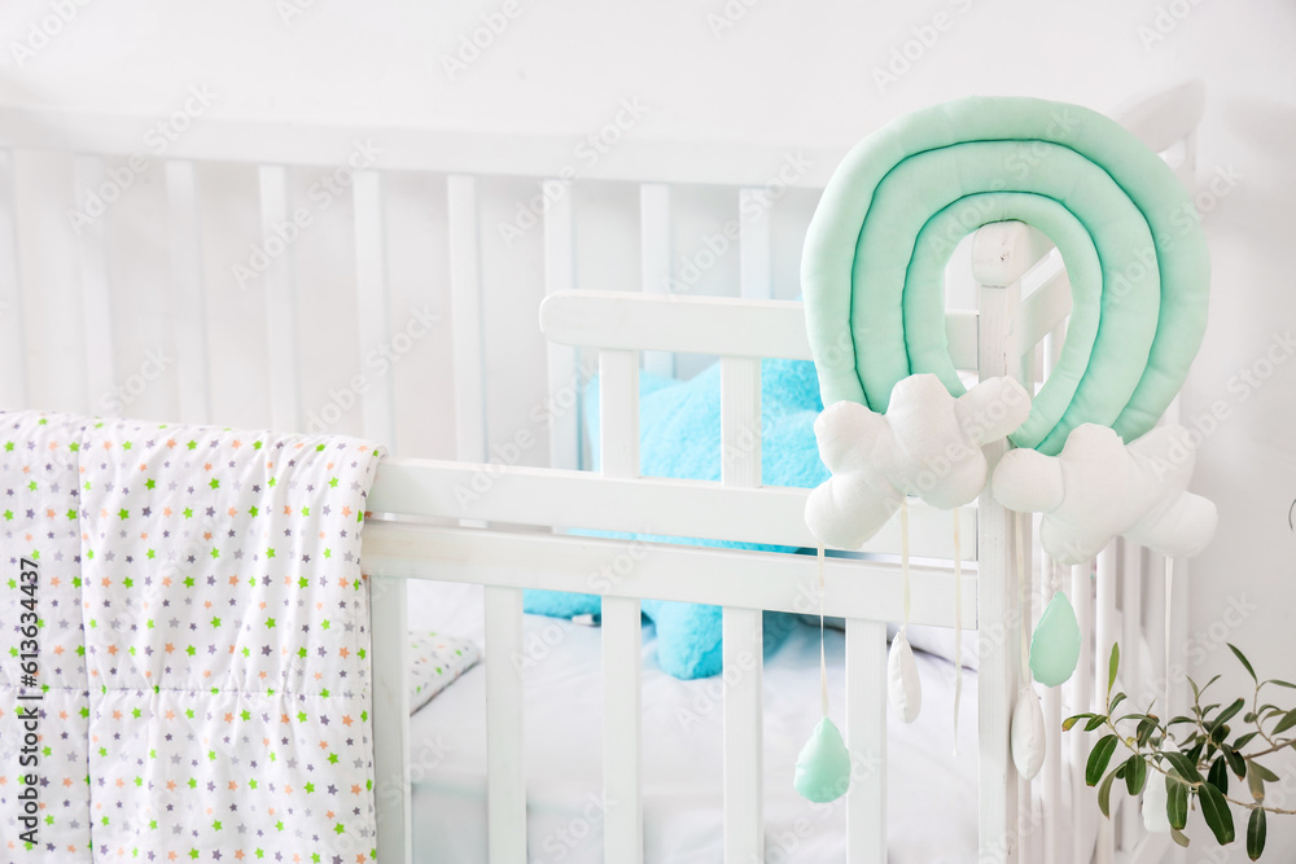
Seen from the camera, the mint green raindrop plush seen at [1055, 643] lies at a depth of 181.5 cm.
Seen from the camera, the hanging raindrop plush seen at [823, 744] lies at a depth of 188.0 cm.
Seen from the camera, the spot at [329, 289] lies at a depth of 334.0 cm.
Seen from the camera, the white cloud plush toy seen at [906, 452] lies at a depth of 172.7 cm.
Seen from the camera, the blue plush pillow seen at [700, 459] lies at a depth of 265.8 cm.
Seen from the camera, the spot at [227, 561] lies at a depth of 212.9 cm.
